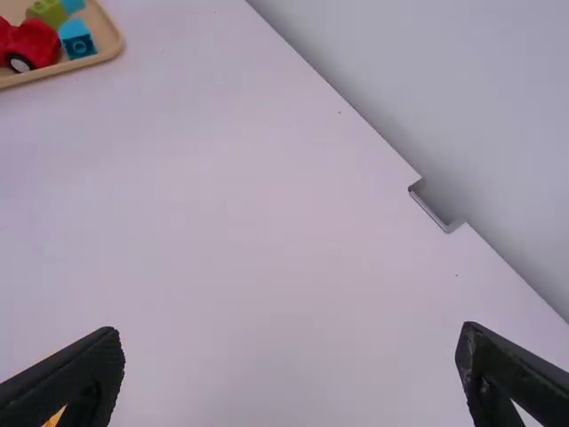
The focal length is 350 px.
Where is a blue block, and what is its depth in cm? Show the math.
Pixel: (76, 37)
Opposite edges: (63, 45), (89, 33)
Apparent size = sqrt((89 - 63)^2 + (45 - 33)^2) = 29 px
True size: about 3.2 cm
Distance from the camera = focal length * true size / apparent size = 350 * 3.2 / 29 = 38.6 cm
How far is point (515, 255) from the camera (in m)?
0.37
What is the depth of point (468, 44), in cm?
31.1
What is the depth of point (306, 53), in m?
0.49
